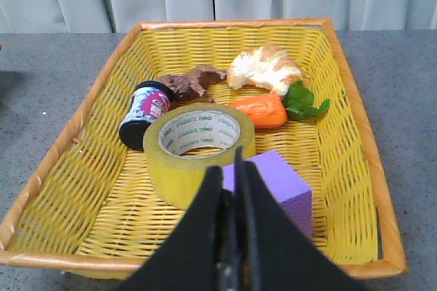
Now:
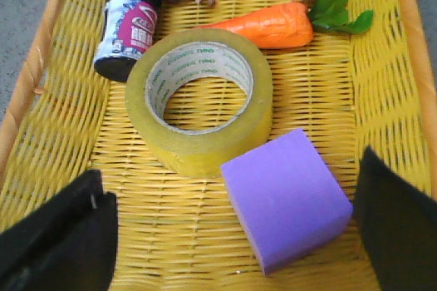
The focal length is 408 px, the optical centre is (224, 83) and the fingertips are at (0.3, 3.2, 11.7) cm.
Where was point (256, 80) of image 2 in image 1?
[242, 129]
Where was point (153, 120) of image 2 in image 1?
[163, 152]
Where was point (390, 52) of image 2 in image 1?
[340, 117]
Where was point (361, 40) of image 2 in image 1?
[323, 120]
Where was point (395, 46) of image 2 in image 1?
[343, 112]
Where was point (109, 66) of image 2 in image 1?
[131, 127]
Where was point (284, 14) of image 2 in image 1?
[265, 100]
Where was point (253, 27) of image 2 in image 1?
[242, 108]
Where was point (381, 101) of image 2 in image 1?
[338, 151]
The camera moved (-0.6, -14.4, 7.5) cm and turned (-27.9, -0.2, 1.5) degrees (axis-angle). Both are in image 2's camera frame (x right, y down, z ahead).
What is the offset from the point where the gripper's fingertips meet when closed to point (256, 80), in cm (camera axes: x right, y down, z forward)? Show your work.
Same point in image 1: (242, 129)
Lens distortion: small
Without the rotation = (242, 129) rotated by (27.9, 0.2, -1.5) degrees = (243, -78)
Shift in y = -78 − 80 = -158 px
Pixels from centre = -78 − 83 = -161 px
Depth = (focal length × move down − pixels from centre × move ahead) ÷ shift = (408 × (-14.4) − (-161) × 7.5) ÷ (-158) = (-5875.2 − (-1207.5)) ÷ (-158) = -4667.7 ÷ (-158) = 29.5 cm
Right of the camera = (x − centre x) × depth ÷ focal length = (256 − 224) × 29.5 ÷ 408 = 2.3 cm
Down from the camera = (y − centre y) × depth ÷ focal length = (80 − 83) × 29.5 ÷ 408 = -0.2 cm
From the fingertips = (right, down, depth) − fingertips = (2.3, -0.2, 29.5) − (0.3, 3.2, 11.7) = (2.0, -3.4, 17.8) cm
Would the fingertips close on that exact spot? no
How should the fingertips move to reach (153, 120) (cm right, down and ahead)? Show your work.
Same point in image 1: (163, 152)
Lens distortion: small
Without the rotation = (163, 152) rotated by (27.9, 0.2, -1.5) degrees = (161, -50)
Shift in y = -50 − 120 = -170 px
Pixels from centre = -50 − 83 = -133 px
Depth = (focal length × move down − pixels from centre × move ahead) ÷ shift = (408 × (-14.4) − (-133) × 7.5) ÷ (-170) = (-5875.2 − (-997.5)) ÷ (-170) = -4877.7 ÷ (-170) = 28.7 cm
Right of the camera = (x − centre x) × depth ÷ focal length = (153 − 224) × 28.7 ÷ 408 = -5.0 cm
Down from the camera = (y − centre y) × depth ÷ focal length = (120 − 83) × 28.7 ÷ 408 = 2.6 cm
From the fingertips = (right, down, depth) − fingertips = (-5.0, 2.6, 28.7) − (0.3, 3.2, 11.7) = (-5.3, -0.6, 17.0) cm
Would the fingertips close on that exact spot? no
